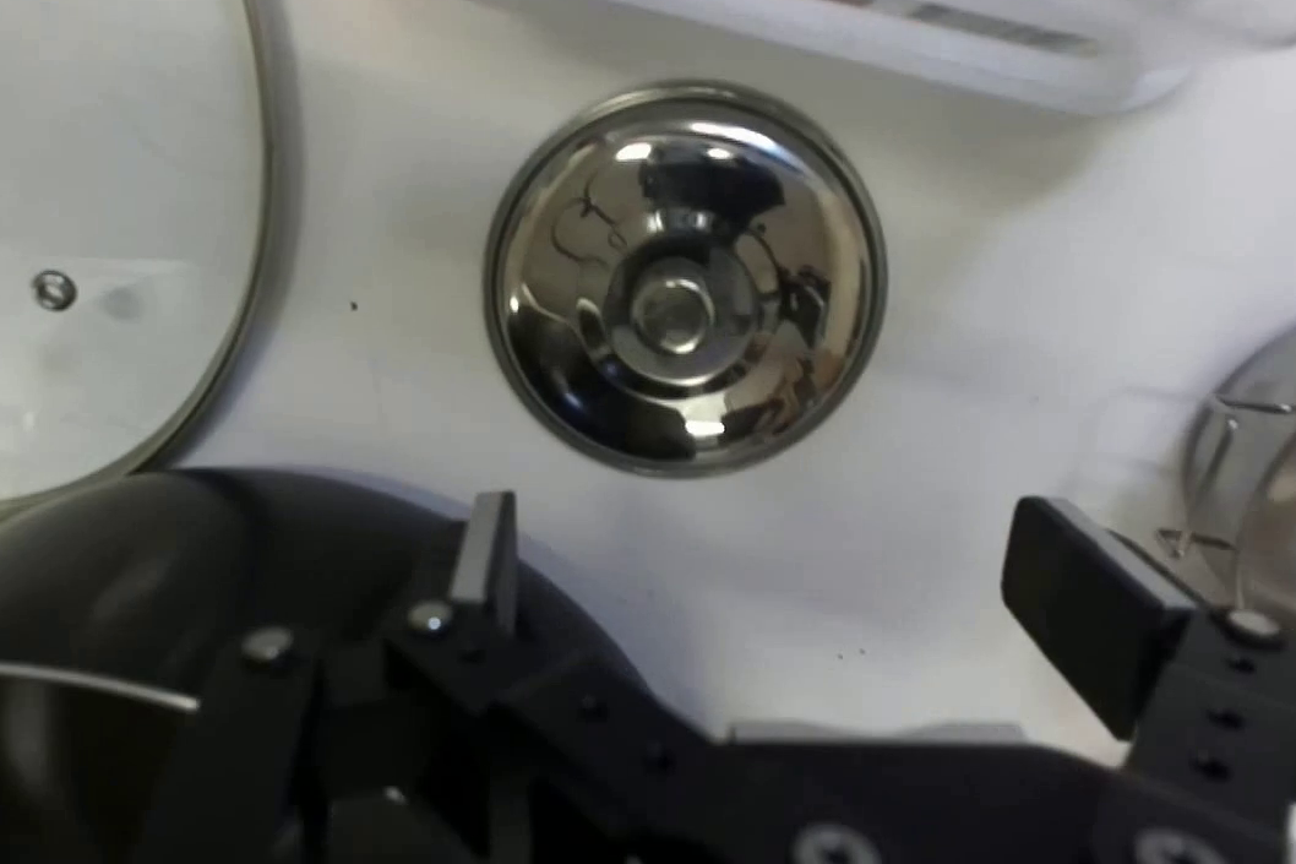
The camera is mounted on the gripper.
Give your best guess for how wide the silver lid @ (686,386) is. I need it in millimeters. about 95 millimeters
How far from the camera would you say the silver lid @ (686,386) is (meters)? about 0.221 meters
